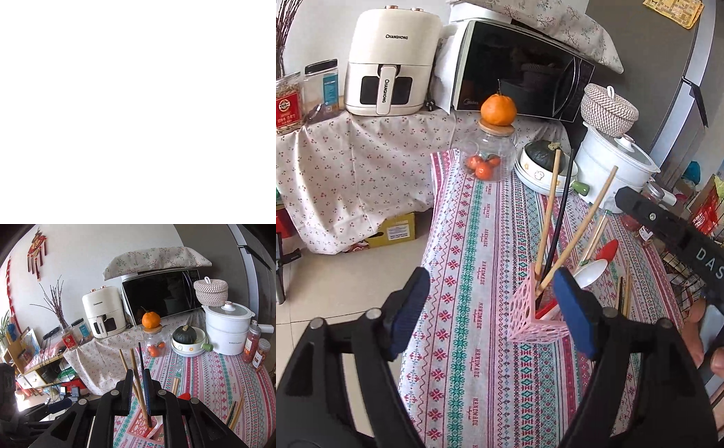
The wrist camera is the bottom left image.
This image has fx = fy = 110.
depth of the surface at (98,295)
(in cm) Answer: 49.8 cm.
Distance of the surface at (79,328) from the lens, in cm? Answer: 58.5 cm.
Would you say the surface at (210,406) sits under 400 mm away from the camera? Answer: Yes.
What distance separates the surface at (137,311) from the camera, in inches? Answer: 20.1 in.
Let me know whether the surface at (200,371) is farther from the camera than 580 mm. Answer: No.
